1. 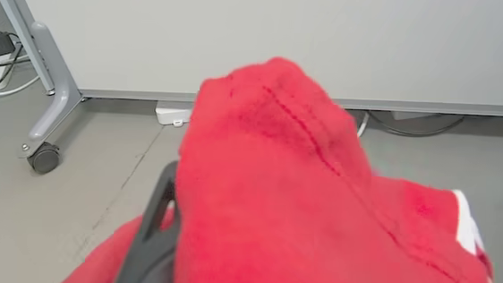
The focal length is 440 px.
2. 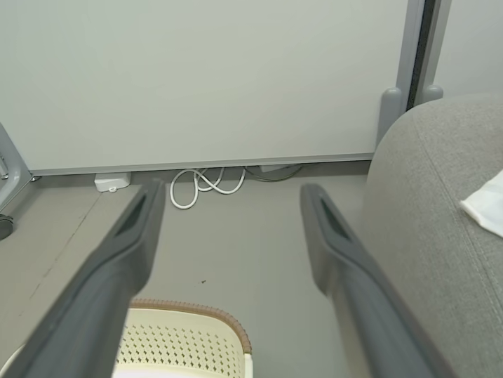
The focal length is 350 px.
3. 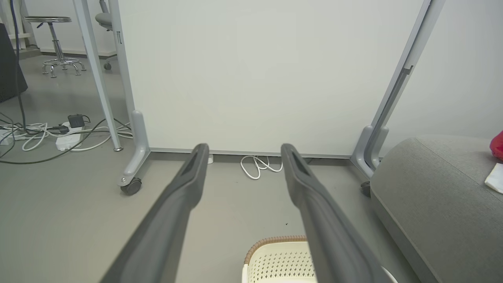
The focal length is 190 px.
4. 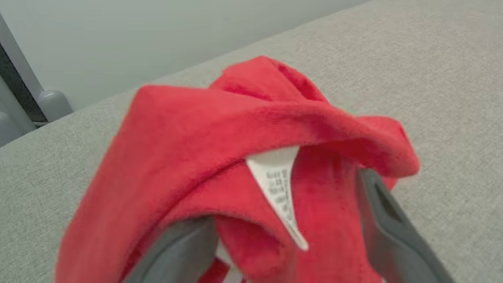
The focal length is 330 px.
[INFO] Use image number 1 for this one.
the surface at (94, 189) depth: 0.79 m
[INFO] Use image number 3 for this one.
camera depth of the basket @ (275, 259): 0.45 m
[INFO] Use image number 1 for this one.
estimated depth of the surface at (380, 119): 0.81 m
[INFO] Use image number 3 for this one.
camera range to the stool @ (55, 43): 1.93 m
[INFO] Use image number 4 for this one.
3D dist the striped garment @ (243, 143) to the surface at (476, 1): 0.54 m
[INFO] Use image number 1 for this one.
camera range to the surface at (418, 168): 0.73 m
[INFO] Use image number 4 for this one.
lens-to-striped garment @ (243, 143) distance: 0.09 m
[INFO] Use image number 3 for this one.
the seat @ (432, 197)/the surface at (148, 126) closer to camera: the seat @ (432, 197)
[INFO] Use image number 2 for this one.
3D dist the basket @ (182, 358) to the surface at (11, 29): 0.72 m
